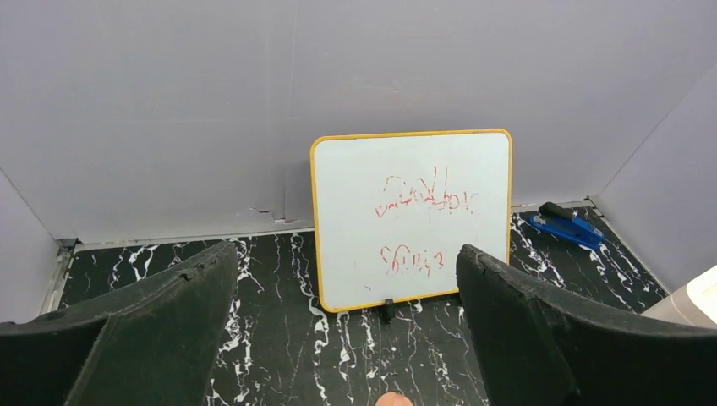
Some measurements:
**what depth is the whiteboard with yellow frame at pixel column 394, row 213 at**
Relative to the camera, the whiteboard with yellow frame at pixel column 394, row 213 sits at a depth of 59.0 cm.

